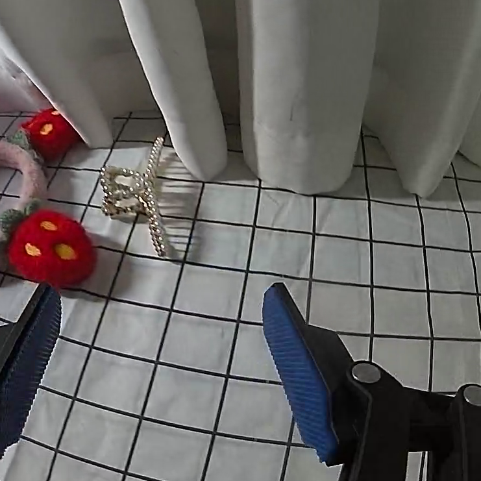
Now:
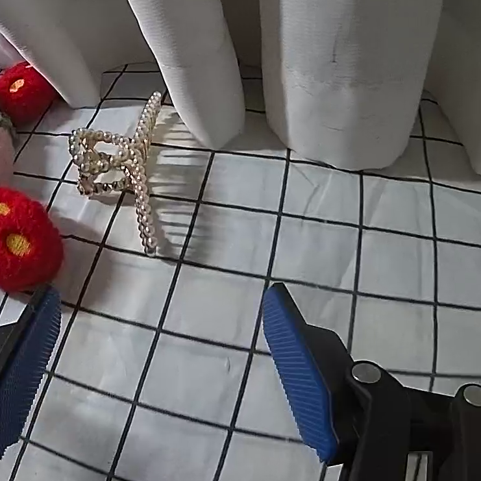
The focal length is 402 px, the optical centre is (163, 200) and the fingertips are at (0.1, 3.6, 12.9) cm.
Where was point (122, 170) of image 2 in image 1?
[136, 197]
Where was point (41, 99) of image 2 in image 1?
[65, 140]
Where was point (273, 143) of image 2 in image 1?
[248, 175]
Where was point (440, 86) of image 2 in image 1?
[379, 124]
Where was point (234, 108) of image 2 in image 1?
[220, 150]
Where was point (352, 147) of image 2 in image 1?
[307, 177]
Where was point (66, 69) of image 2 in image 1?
[87, 115]
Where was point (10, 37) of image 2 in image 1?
[41, 87]
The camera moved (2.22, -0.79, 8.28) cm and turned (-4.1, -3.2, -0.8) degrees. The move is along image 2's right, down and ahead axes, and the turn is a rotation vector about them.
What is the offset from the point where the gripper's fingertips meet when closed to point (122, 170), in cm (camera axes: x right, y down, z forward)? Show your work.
Match in image 1: (136, 197)
Lens distortion: small
With the camera's turn undone = (136, 197) rotated by (4.1, 3.2, 0.8) degrees = (159, 168)
Disparity in x = 159 - 122 = 37 px
Pixels from centre = 159 - 163 = -4 px
Depth = (focal length * move right - pixels from centre * move ahead) / disparity = (402 * 2.22 - (-4) * 8.28) / 37 = (892.44 - (-33.12)) / 37 = 925.56 / 37 = 25.0 cm
Right of the camera = (x - centre x) * depth / focal length = (122 - 163) * 25.0 / 402 = -2.5 cm
Down from the camera = (y - centre y) * depth / focal length = (170 - 200) * 25.0 / 402 = -1.9 cm
From the fingertips = (right, down, depth) - fingertips = (-2.5, -1.9, 25.0) - (0.1, 3.6, 12.9) = (-2.6, -5.5, 12.1) cm
If I closed now, would that point be between the fingertips? no
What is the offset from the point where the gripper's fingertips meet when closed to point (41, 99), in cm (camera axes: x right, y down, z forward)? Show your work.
Match in image 1: (65, 140)
Lens distortion: too large to triangulate
Estimated depth: about 28.8 cm
Right of the camera: about -9.3 cm
Down from the camera: about -7.7 cm
From the fingertips = (right, down, depth) - fingertips = (-9.3, -7.7, 28.8) - (0.1, 3.6, 12.9) = (-9.4, -11.3, 15.9) cm
If I closed now, would that point be between the fingertips? no
